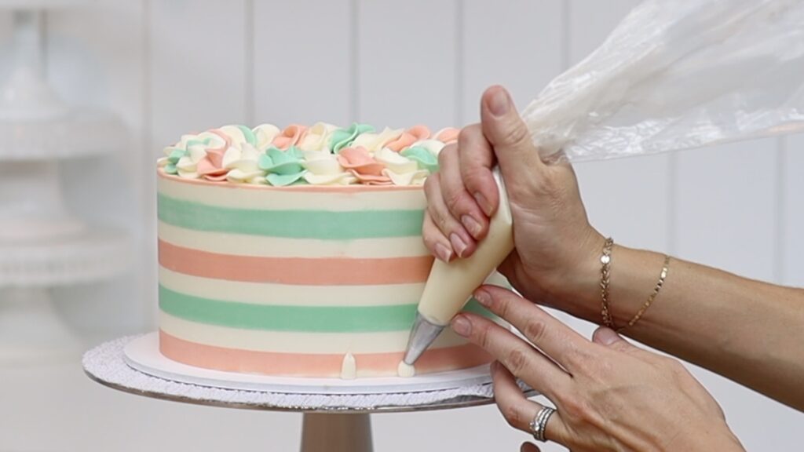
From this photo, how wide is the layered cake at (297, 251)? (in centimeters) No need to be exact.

Around 19 cm.

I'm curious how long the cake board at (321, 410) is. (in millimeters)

Around 246 mm.

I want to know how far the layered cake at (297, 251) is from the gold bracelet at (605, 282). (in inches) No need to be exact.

Around 7 in.

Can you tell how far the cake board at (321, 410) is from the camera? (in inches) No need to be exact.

Around 44 in.

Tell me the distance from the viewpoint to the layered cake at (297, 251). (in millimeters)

Around 1175 mm.

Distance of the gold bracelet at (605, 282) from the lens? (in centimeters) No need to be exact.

Around 118 cm.

